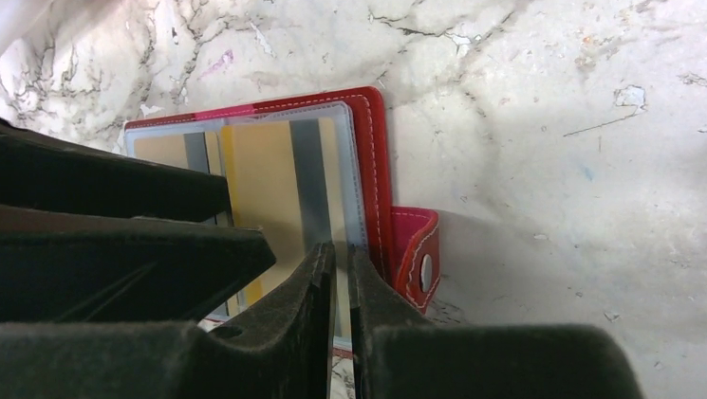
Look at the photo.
Would you say the surface at (665, 210) sits under 0.053 m away from the camera? (Y/N) Answer: N
Would you say the surface at (474, 206) sits under 0.1 m away from the camera? (Y/N) Answer: N
Would you say the surface at (476, 71) sits under 0.2 m away from the camera? (Y/N) Answer: Y
Would you say the surface at (202, 83) sits under 0.08 m away from the camera? (Y/N) Answer: N
